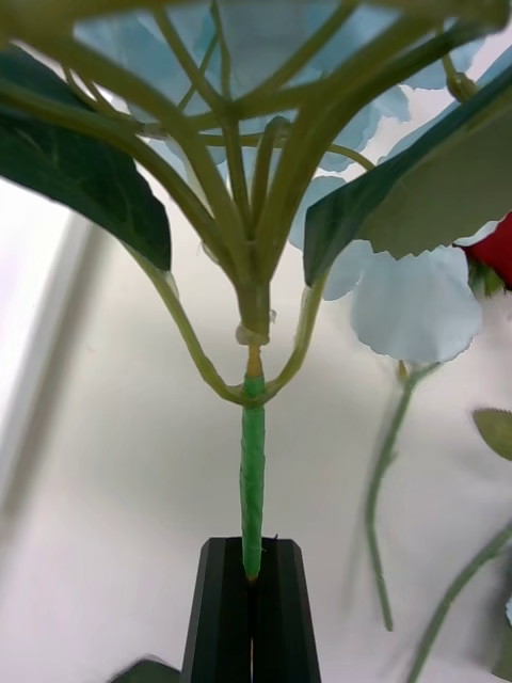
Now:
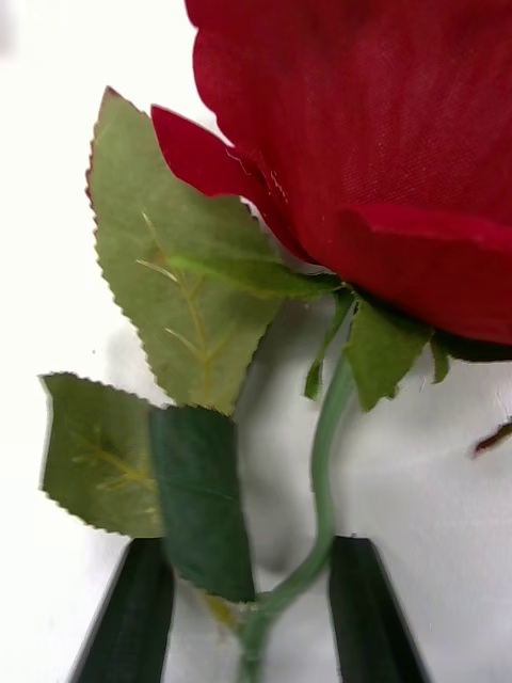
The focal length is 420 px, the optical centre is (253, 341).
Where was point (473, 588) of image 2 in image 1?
[449, 380]
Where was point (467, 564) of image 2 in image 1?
[450, 371]
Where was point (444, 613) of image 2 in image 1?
[436, 385]
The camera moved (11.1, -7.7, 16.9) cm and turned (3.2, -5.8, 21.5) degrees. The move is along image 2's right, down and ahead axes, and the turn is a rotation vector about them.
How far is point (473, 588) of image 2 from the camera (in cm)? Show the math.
In image 1: (449, 380)
Lens distortion: small
Without the rotation = (449, 380) rotated by (-3.2, 5.8, -21.5) degrees = (508, 319)
Shift in y = 319 - 588 = -269 px
Pixels from centre = 319 - 341 = -22 px
Depth = (focal length × move down - pixels from centre × move ahead) / shift = (420 × (-7.7) - (-22) × 16.9) / (-269) = (-3234 - (-371.8)) / (-269) = -2862.2 / (-269) = 10.6 cm
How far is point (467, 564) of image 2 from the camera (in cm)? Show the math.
In image 1: (450, 371)
Lens distortion: small
Without the rotation = (450, 371) rotated by (-3.2, 5.8, -21.5) degrees = (505, 310)
Shift in y = 310 - 564 = -254 px
Pixels from centre = 310 - 341 = -31 px
Depth = (focal length × move down - pixels from centre × move ahead) / shift = (420 × (-7.7) - (-31) × 16.9) / (-254) = (-3234 - (-523.9)) / (-254) = -2710.1 / (-254) = 10.7 cm
